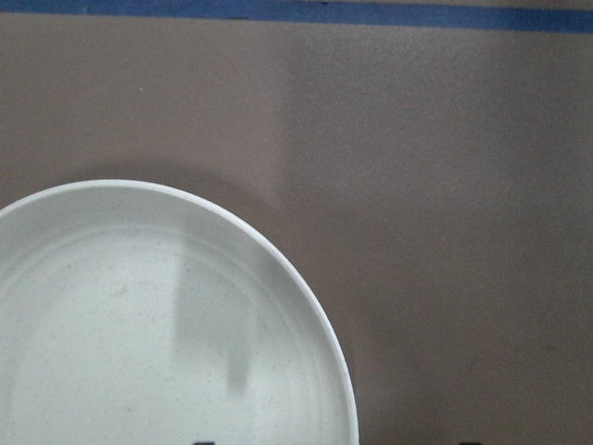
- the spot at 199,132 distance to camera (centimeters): 19.8
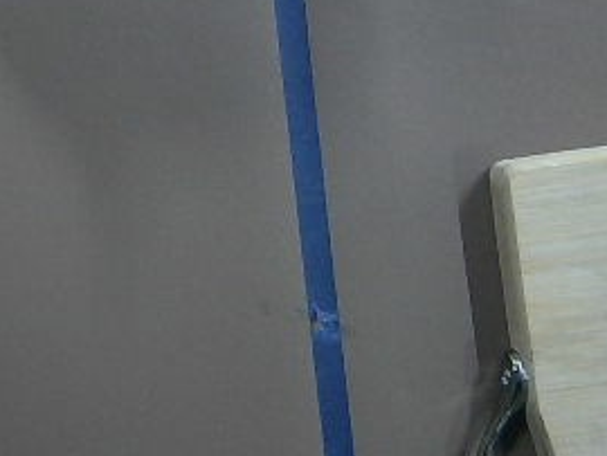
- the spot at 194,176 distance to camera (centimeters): 34.8
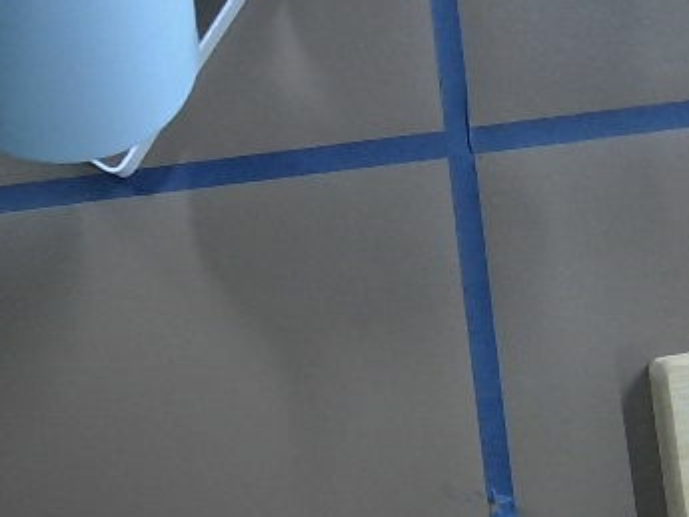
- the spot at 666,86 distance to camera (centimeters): 34.9
